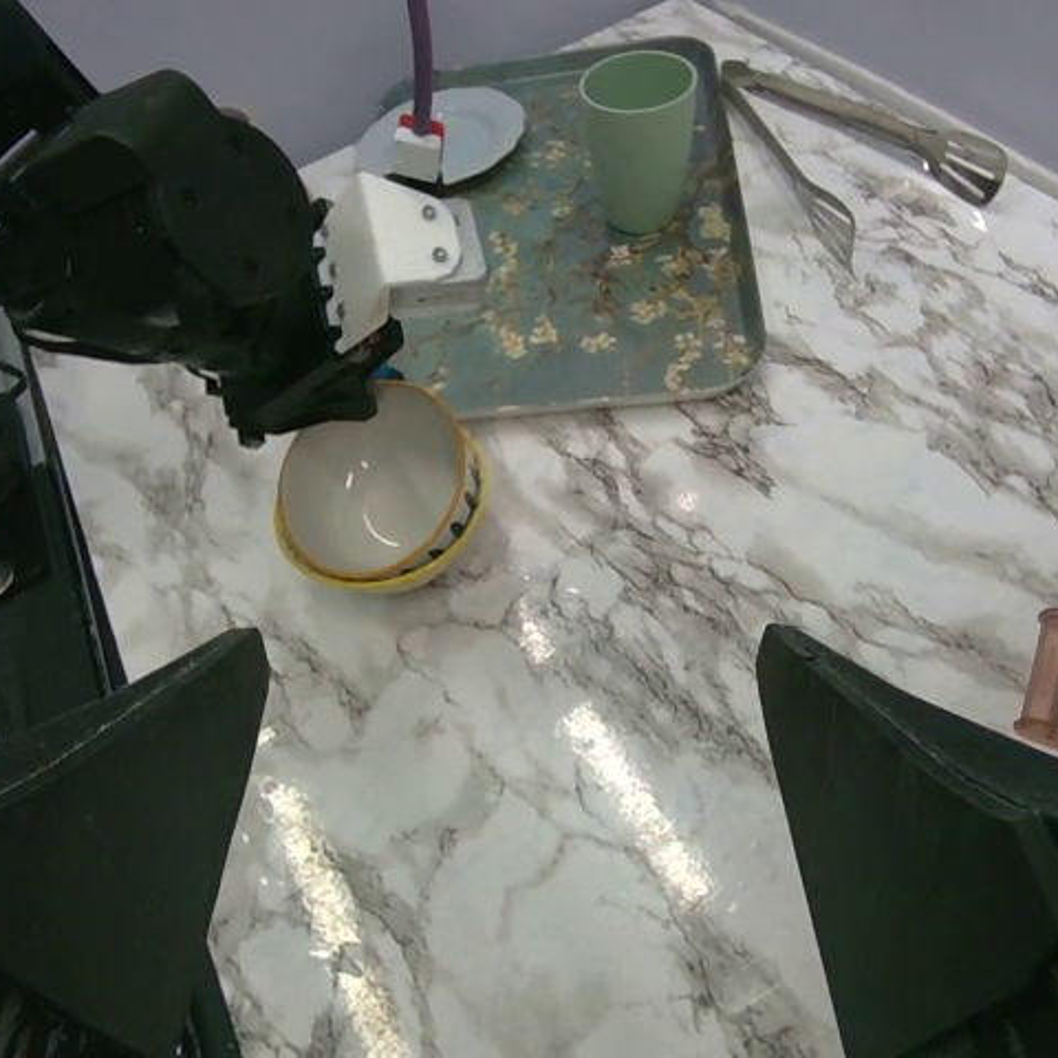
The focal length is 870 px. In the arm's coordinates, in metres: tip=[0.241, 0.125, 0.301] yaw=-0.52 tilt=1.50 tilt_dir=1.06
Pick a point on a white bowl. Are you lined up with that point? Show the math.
White bowl: at (378, 494)
Where the gripper would land if it went straight down: (618, 959)
Error right in the picture: about -0.133 m
Error up in the picture: about 0.263 m
Picture right, in the arm's axes = (cos(yaw), sin(yaw)) = (cos(-0.52), sin(-0.52)) = (0.868, -0.497)
Picture up, in the arm's axes = (-sin(yaw), cos(yaw)) = (0.497, 0.868)
Move = error right * picture right + error up * picture up = -0.133 * (0.868, -0.497) + 0.263 * (0.497, 0.868) = (0.015, 0.294) m
Target = tip + move = (0.241, 0.125) + (0.015, 0.294) = (0.256, 0.419) m
Length of the move = sqrt(0.015^2 + 0.294^2) = 0.294 m
Lined up (within 0.02 m)? 0.294 >= 0.02, so no
